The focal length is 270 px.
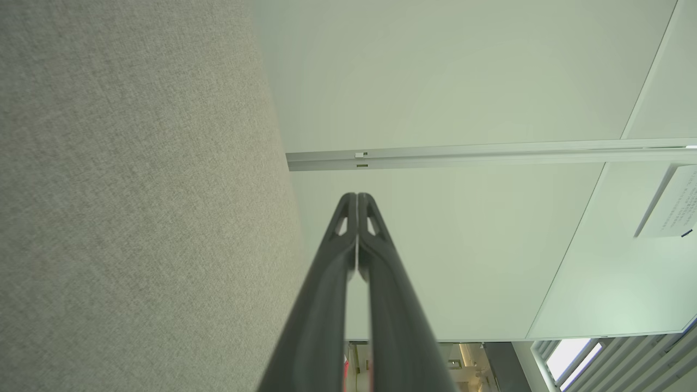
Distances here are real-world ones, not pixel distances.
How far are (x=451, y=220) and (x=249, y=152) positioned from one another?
0.760m

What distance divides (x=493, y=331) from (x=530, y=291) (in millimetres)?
261

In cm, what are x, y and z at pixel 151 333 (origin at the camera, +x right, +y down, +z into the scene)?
(-13.2, 9.8, 17.2)

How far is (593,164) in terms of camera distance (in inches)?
29.34

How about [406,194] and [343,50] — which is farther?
[406,194]

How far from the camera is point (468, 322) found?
1102 millimetres

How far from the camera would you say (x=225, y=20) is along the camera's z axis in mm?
264

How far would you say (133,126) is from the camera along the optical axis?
0.527 feet

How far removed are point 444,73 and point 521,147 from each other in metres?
0.311

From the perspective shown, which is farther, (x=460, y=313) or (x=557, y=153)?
(x=460, y=313)

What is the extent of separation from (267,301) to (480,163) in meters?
0.684

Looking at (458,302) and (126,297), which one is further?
(458,302)

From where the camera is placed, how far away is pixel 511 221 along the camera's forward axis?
0.857 metres

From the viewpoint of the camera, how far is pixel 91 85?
0.136m

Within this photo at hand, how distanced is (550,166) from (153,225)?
0.931 m

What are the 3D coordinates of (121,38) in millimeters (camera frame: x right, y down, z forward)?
(-136, -89, 152)

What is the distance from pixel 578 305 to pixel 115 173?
1456mm

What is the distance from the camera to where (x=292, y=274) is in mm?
440

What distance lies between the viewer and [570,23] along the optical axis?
1.900 feet

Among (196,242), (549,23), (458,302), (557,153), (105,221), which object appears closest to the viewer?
(105,221)

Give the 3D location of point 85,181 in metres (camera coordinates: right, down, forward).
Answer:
(-0.138, -0.003, 0.134)

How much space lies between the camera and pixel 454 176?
0.803 metres

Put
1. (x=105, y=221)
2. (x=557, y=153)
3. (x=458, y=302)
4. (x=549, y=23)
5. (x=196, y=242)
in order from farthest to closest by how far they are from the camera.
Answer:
(x=458, y=302) → (x=557, y=153) → (x=549, y=23) → (x=196, y=242) → (x=105, y=221)
